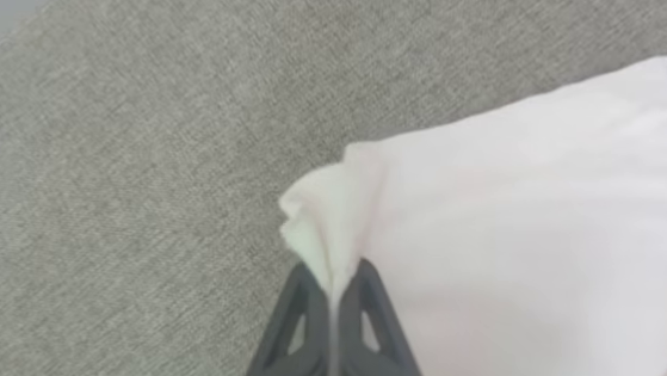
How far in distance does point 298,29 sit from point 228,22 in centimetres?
2.2

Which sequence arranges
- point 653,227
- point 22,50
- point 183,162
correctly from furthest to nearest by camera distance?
point 22,50, point 183,162, point 653,227

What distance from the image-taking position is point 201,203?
6.51 inches

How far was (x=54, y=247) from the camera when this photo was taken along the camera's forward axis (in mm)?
169

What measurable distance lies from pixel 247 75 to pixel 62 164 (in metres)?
0.061

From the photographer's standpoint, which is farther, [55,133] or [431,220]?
[55,133]

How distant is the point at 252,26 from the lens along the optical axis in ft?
0.592

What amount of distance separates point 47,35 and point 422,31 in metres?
0.120

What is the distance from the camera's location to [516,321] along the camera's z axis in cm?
14.9

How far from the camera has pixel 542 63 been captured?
0.162 meters

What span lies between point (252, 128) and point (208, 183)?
0.066 feet

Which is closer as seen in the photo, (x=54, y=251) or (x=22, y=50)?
(x=54, y=251)

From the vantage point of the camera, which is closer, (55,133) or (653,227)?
(653,227)

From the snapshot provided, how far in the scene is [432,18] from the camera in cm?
17.1

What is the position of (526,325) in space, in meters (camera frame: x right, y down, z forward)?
(0.051, 0.036, 0.149)

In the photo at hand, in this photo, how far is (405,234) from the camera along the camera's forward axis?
0.156 m

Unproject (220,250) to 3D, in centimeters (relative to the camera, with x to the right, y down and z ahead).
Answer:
(-3.1, 1.7, 16.0)

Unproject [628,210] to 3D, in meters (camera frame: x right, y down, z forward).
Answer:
(0.078, 0.006, 0.150)

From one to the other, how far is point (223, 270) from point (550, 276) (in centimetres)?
8.8

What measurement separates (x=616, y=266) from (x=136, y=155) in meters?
0.137

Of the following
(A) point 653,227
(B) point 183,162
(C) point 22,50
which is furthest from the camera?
(C) point 22,50

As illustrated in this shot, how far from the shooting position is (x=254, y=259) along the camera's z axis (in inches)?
6.23

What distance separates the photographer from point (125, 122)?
17.7 cm
